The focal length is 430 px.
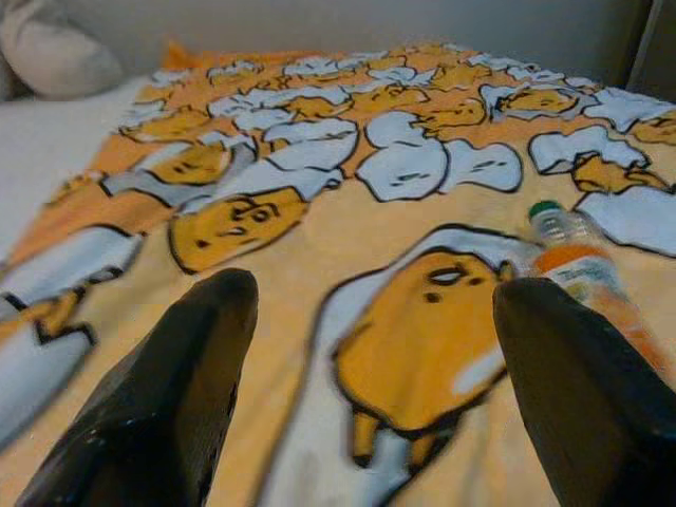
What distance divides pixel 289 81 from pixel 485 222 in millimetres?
660

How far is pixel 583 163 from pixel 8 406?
1.700 ft

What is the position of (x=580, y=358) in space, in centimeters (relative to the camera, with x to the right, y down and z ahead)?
(3.9, 1.7, 6.9)

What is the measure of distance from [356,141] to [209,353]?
1.680 feet

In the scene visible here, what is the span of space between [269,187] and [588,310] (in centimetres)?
40.4

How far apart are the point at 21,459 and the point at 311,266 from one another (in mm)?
203

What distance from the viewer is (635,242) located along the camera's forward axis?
332mm

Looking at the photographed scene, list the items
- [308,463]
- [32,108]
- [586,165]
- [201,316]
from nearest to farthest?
[201,316], [308,463], [586,165], [32,108]

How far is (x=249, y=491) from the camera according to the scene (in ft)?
0.642

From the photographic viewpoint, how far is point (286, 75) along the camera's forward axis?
3.035 feet

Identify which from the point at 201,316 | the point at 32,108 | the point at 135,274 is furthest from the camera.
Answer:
the point at 32,108

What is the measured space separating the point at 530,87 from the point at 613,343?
759mm

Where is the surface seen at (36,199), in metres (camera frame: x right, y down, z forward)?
(-0.359, -0.065, 0.500)

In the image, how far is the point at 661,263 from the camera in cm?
30.9

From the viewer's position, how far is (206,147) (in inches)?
22.45

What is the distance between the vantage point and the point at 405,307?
276 mm

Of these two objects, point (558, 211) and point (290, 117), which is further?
point (290, 117)

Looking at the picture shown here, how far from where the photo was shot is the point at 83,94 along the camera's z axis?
950 mm

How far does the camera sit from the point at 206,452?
7.1 cm

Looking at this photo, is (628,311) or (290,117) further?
(290,117)

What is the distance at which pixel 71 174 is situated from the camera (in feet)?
1.826

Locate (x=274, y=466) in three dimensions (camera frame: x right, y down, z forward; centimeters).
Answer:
(-3.2, 10.1, 20.4)

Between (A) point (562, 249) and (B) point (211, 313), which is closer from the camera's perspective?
(B) point (211, 313)
